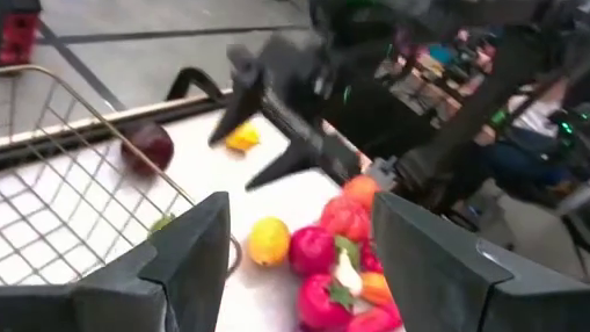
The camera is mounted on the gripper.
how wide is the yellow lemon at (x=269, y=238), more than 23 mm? Yep
